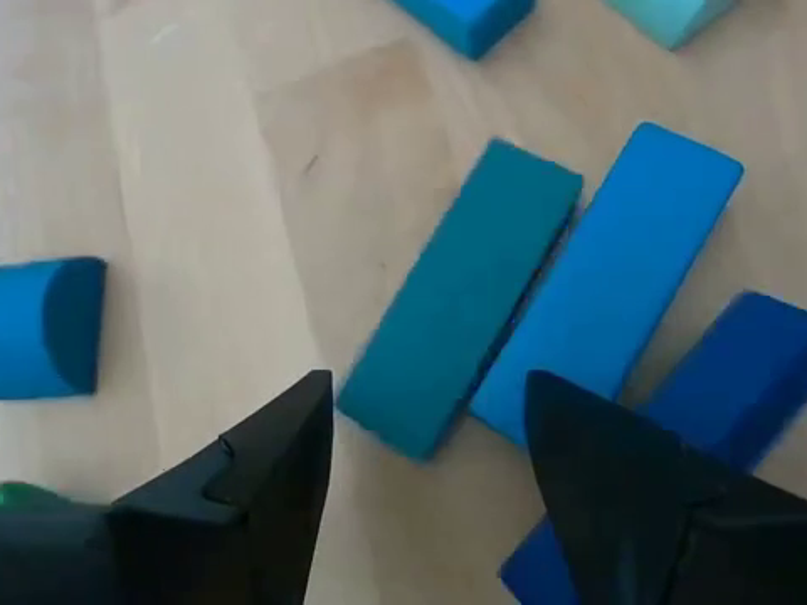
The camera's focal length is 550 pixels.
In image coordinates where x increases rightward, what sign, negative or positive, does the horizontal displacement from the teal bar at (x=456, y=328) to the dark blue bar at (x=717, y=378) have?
positive

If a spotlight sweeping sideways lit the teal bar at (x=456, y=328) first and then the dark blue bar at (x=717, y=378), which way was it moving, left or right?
right

